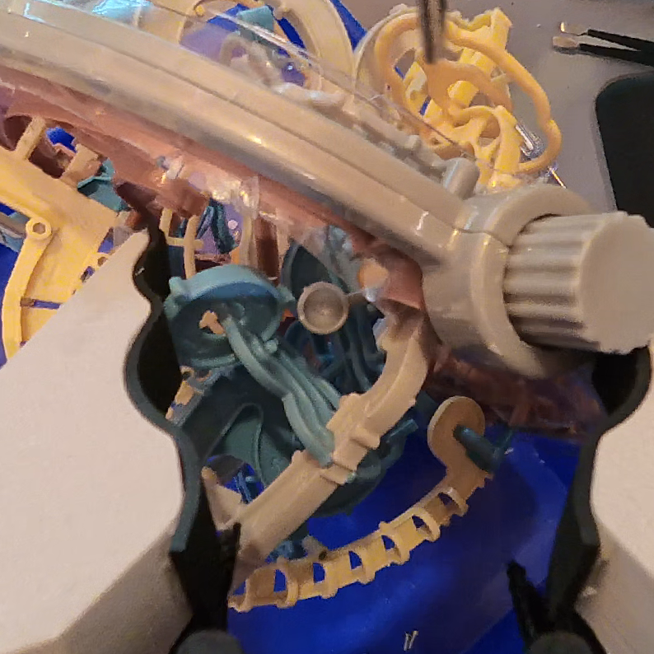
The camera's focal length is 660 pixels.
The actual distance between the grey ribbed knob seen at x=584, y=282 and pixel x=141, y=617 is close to 6 cm.
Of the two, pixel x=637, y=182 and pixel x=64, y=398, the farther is pixel x=637, y=182.
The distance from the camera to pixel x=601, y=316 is 8 cm.
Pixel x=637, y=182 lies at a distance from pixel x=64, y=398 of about 30 cm.
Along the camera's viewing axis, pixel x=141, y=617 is 7 cm out.
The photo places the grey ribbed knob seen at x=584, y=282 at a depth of 8 cm.
